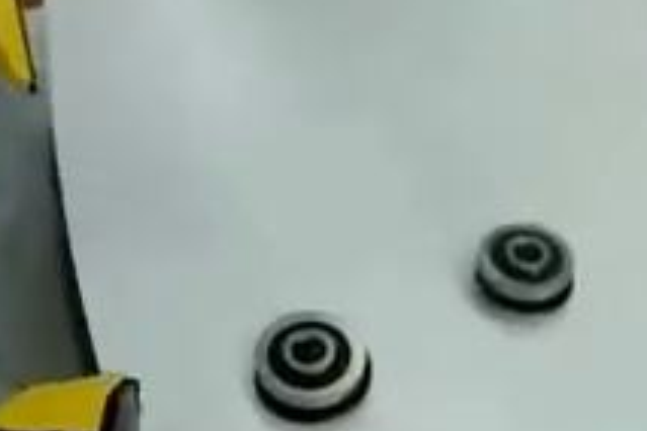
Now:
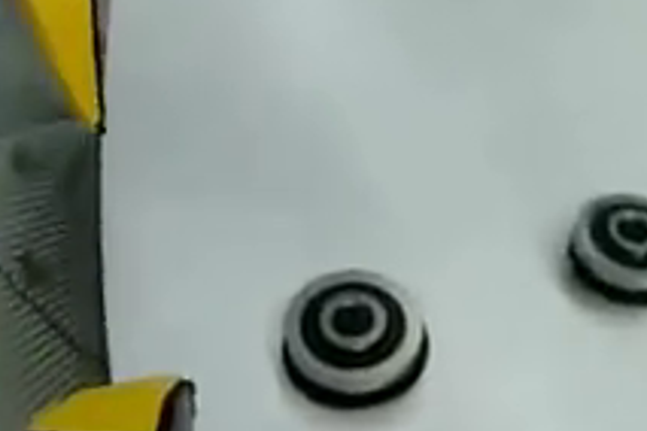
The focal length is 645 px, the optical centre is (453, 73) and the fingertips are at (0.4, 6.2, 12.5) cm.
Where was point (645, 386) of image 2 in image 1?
[554, 386]
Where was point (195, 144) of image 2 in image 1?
[146, 211]
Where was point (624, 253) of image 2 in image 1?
[521, 272]
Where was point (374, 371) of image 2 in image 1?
[330, 390]
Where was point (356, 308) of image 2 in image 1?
[311, 341]
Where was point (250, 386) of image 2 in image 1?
[229, 410]
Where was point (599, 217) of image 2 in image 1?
[497, 244]
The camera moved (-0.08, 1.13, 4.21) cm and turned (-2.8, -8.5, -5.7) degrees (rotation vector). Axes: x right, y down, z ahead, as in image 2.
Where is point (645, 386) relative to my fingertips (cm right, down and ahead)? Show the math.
Match in image 1: (554, 386)
Lens distortion: too large to triangulate
Depth by eye ~ 18.5 cm
Right of the camera ~ 6.2 cm
Down from the camera ~ 10.2 cm
From the fingertips = (right, down, depth) - fingertips = (6.2, 10.2, 18.5) - (0.4, 6.2, 12.5) = (5.8, 4.0, 6.0) cm
If I closed now, would that point be between the fingertips? no
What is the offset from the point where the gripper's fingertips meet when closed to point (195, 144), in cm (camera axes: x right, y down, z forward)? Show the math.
Match in image 1: (146, 211)
Lens distortion: too large to triangulate
Depth by eye ~ 25.8 cm
Right of the camera ~ -11.0 cm
Down from the camera ~ 3.0 cm
From the fingertips = (right, down, depth) - fingertips = (-11.0, 3.0, 25.8) - (0.4, 6.2, 12.5) = (-11.4, -3.2, 13.3) cm
If I closed now, would that point be between the fingertips? no
